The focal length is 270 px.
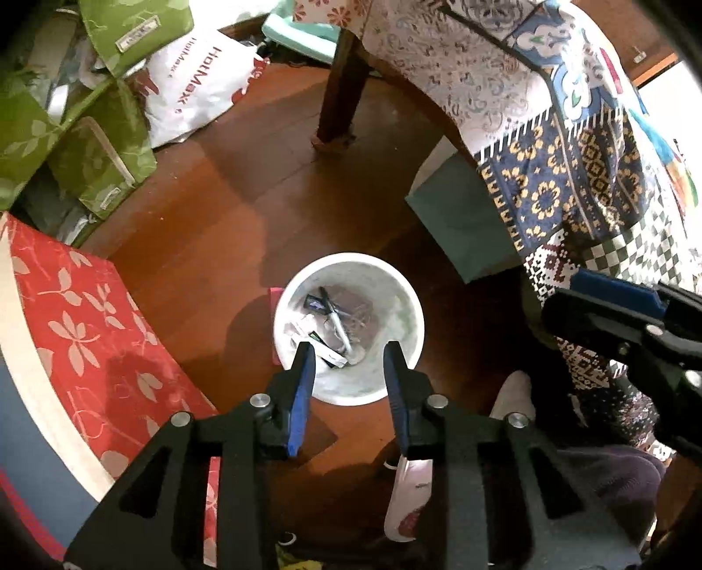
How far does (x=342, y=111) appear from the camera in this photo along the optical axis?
0.456 metres

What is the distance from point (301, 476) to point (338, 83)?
755 mm

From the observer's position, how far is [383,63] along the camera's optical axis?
248mm

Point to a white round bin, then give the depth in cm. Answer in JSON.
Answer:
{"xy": [413, 316], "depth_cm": 34.3}

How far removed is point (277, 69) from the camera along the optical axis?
1.860 ft

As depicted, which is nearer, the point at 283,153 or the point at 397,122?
the point at 283,153

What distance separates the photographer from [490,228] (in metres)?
0.422

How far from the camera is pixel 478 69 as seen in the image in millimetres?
179

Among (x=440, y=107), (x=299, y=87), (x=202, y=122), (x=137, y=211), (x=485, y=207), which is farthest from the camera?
(x=299, y=87)

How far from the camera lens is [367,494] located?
0.464 metres

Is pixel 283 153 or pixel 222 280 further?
pixel 283 153

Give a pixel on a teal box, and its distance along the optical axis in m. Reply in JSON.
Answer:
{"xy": [461, 219], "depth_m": 0.471}

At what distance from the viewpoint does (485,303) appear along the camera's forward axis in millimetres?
591

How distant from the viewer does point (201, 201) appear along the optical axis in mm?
479

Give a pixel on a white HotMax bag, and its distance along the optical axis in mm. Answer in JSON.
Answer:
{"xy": [198, 88], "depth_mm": 396}

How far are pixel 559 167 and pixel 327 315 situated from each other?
1.346 feet

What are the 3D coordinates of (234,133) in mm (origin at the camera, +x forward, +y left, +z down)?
(515, 272, -350)

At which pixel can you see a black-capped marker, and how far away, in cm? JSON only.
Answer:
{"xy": [336, 322], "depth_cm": 46.7}

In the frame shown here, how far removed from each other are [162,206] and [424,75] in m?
0.541

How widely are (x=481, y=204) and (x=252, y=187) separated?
445 millimetres

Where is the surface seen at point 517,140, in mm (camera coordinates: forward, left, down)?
(170, -138, -118)

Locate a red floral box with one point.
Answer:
[88, 316]
